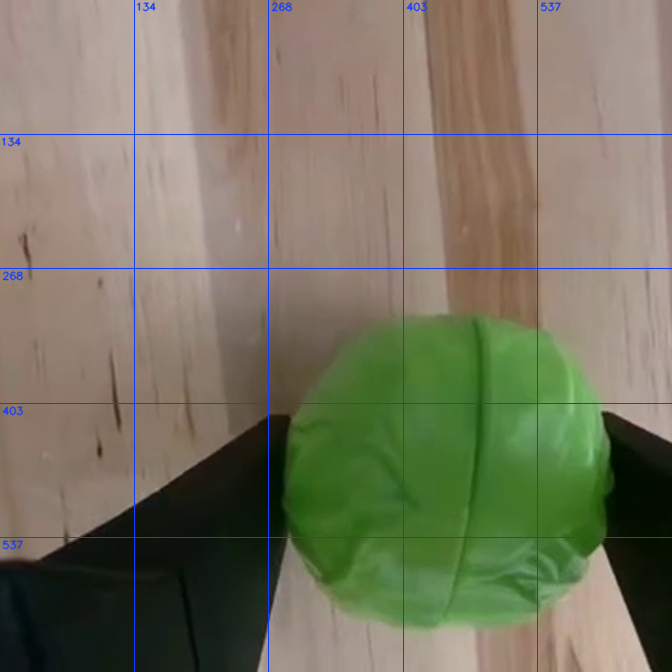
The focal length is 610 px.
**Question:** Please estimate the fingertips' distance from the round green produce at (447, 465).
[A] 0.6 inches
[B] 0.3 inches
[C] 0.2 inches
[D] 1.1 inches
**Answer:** D

